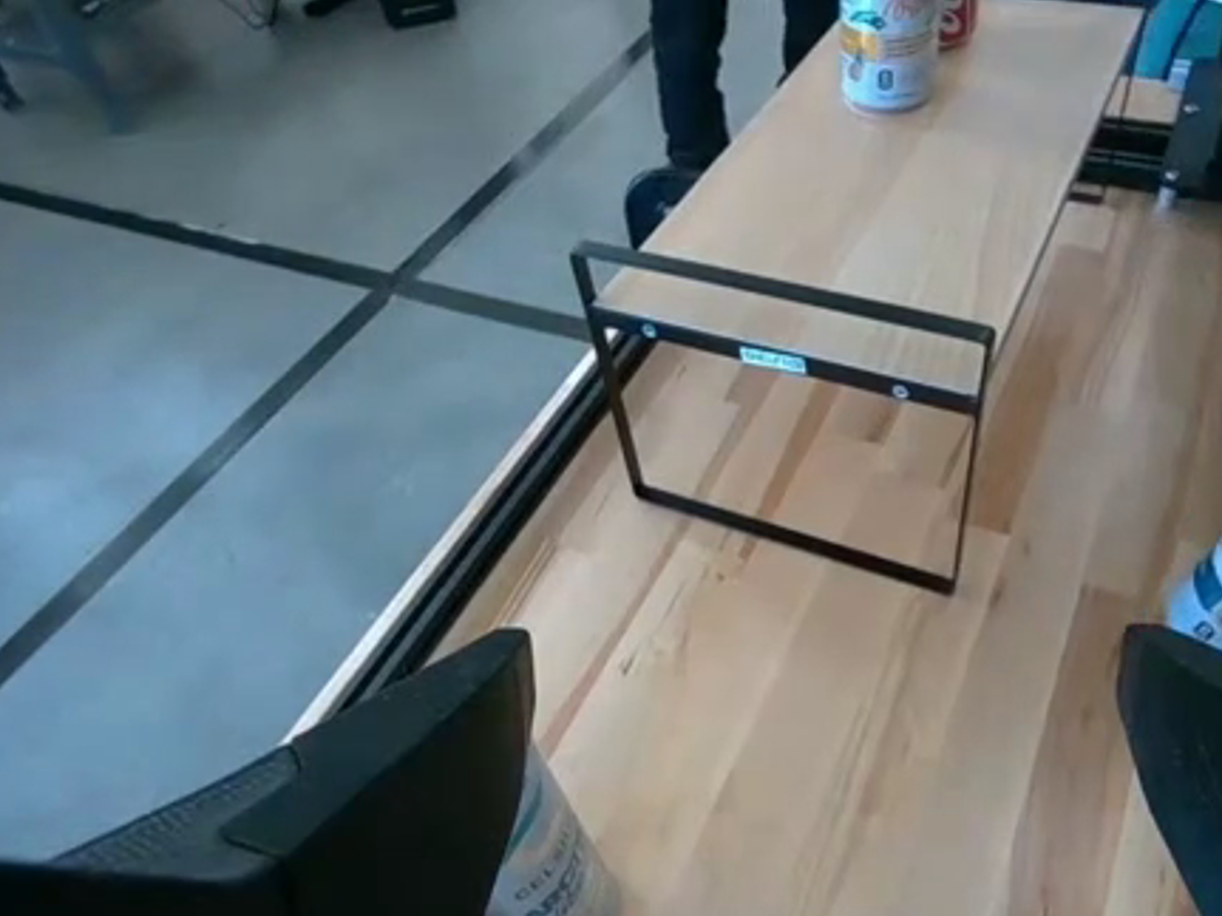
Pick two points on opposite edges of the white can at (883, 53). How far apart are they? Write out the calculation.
True size ≈ 5.4 cm
Edge pixels: (843, 53), (937, 53)
Apparent size = 937 − 843 = 94 px
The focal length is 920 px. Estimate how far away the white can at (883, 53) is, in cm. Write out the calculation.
Depth = focal length × true size ÷ apparent size = 920 × 5.4 ÷ 94 = 52.9 cm
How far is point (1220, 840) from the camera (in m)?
0.09
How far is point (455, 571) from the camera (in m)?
0.53
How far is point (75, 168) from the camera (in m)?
2.77
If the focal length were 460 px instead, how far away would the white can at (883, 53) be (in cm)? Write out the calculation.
Depth = focal length × true size ÷ apparent size = 460 × 5.4 ÷ 94 = 26.4 cm
